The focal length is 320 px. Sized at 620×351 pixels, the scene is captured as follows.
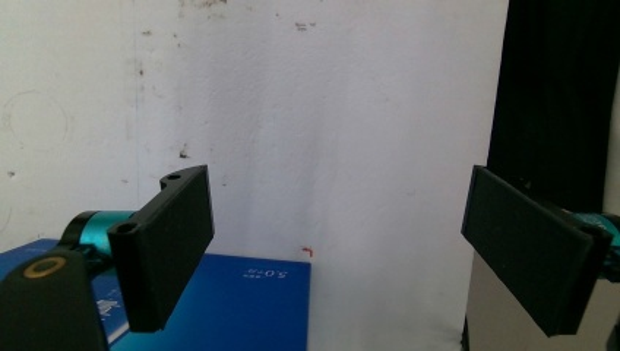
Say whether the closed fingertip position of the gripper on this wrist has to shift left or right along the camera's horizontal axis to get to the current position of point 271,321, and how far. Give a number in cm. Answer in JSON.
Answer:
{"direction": "left", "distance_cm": 3.4}

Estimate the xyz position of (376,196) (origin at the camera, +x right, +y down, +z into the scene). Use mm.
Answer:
(57, 18, 272)

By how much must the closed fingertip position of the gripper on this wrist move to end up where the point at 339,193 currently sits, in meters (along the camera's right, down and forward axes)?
(0.016, 0.008, 0.159)

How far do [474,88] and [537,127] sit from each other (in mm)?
169

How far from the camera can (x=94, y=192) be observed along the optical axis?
0.278m

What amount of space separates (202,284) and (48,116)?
7.80 inches

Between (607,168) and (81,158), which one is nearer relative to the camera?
(81,158)

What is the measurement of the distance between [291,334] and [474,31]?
0.261m

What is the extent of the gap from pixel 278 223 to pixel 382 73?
0.152 meters

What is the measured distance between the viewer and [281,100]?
263 millimetres

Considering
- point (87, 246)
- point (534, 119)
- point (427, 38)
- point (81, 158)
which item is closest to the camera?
point (87, 246)

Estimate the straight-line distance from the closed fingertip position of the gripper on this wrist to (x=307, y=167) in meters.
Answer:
0.158

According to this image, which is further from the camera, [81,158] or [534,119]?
[534,119]

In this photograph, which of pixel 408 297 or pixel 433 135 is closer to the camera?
pixel 433 135

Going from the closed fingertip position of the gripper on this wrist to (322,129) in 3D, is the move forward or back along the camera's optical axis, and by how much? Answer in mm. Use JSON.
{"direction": "forward", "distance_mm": 152}

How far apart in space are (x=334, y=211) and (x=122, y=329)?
16.9 centimetres

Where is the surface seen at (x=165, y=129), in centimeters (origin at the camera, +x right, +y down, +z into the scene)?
(-12.2, -3.9, 26.9)

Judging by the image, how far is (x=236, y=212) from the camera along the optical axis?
0.909ft

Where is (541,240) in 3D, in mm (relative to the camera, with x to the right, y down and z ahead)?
(54, 15, 74)

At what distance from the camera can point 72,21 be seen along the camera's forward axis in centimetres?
25.8

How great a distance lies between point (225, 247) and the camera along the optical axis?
11.08 inches

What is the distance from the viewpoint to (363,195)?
0.893 ft

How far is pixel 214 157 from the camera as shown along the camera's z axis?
0.271 m

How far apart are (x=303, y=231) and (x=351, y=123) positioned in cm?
10.2

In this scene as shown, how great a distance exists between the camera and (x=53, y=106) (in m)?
0.268

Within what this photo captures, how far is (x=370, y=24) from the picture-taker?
253mm

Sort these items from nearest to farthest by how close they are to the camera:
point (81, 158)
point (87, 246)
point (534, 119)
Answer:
point (87, 246) < point (81, 158) < point (534, 119)
